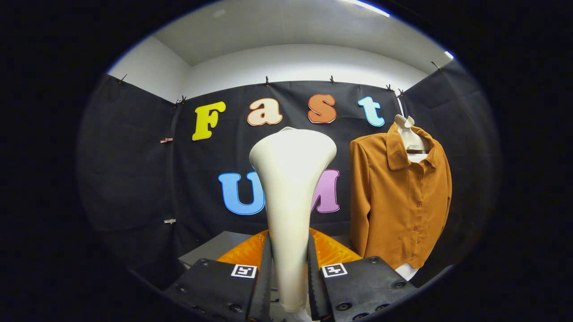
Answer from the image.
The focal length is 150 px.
<question>How far is point (392, 92) from me, looking through this camera? (Unit: cm) Tell me briefly.</question>
<answer>Along the camera's viewing axis, point (392, 92) is 89.2 centimeters out.</answer>
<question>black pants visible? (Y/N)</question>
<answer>N</answer>
<question>Let me know the depth of point (225, 195). (Unit: cm) Tell me briefly.</question>
<answer>Measured from the camera, point (225, 195) is 84.0 centimeters away.</answer>
<question>Report the depth value at the rust-orange button-up shirt. (Unit: cm) Answer in a sentence.</question>
<answer>The rust-orange button-up shirt has a depth from the camera of 31.6 centimeters.</answer>
